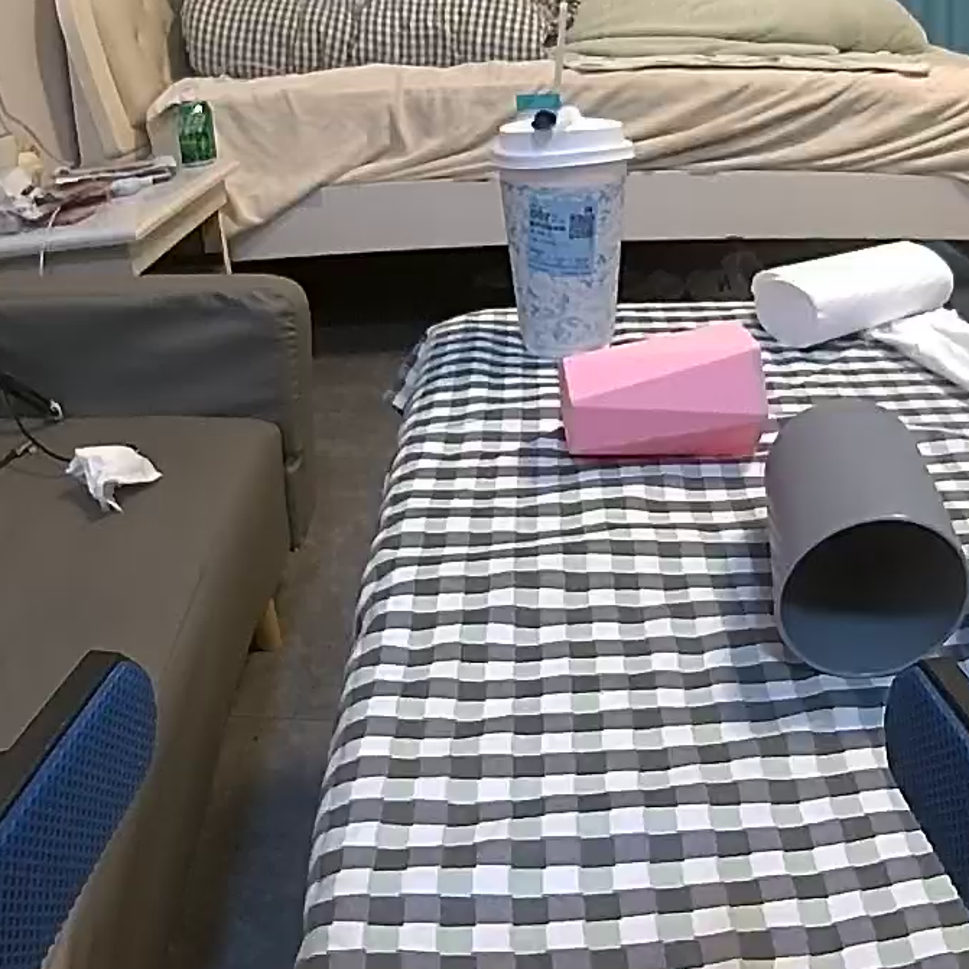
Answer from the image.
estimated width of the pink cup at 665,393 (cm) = 6.2
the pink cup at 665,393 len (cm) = 10.0
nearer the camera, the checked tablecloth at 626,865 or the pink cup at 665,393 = checked tablecloth
